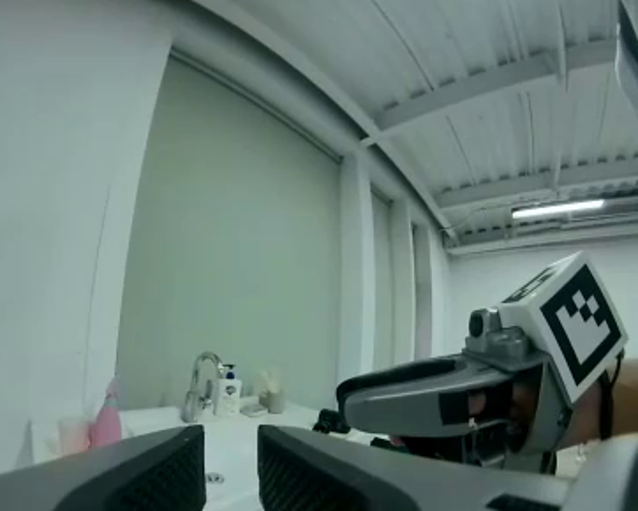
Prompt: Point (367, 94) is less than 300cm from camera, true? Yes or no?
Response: Yes

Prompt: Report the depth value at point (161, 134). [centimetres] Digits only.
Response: 107.3

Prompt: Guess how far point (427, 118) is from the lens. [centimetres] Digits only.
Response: 223.3

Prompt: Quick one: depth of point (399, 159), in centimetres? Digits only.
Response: 273.6

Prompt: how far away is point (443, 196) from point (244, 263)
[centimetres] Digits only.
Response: 333.9

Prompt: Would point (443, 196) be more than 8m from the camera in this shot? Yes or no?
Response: No

